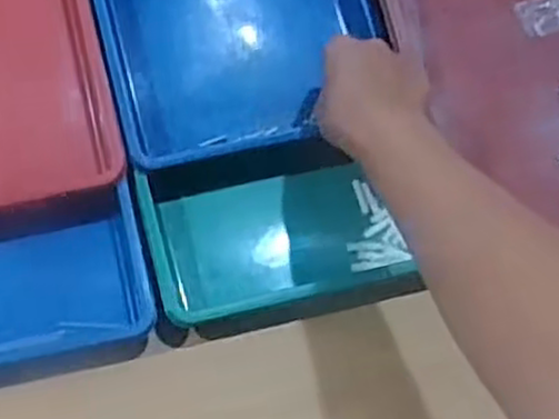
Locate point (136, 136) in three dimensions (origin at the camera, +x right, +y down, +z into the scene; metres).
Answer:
(-0.119, -0.061, 0.653)

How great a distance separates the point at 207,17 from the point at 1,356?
33.6 cm

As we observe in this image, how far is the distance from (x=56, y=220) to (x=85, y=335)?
0.314ft

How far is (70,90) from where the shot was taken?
2.195 ft

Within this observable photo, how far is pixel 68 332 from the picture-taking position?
0.618 metres

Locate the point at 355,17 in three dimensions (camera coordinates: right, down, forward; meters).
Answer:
(0.067, -0.173, 0.720)

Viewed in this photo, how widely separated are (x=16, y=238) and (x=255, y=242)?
0.649ft

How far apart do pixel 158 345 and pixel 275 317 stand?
12.3cm

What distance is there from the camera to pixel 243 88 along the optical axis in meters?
0.696

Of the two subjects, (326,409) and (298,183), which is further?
(298,183)

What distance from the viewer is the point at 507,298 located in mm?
418

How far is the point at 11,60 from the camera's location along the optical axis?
2.218 ft

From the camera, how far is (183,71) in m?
0.686

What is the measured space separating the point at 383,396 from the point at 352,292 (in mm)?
95

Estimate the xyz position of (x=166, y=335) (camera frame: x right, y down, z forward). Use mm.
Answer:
(-89, 97, 623)

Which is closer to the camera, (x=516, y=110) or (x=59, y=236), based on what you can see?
(x=59, y=236)

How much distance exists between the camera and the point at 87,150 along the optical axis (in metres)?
0.653

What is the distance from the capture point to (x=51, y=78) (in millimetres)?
672

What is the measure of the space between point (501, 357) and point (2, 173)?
0.422 m

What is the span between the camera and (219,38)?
69.9 centimetres

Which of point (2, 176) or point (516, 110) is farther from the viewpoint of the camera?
point (516, 110)
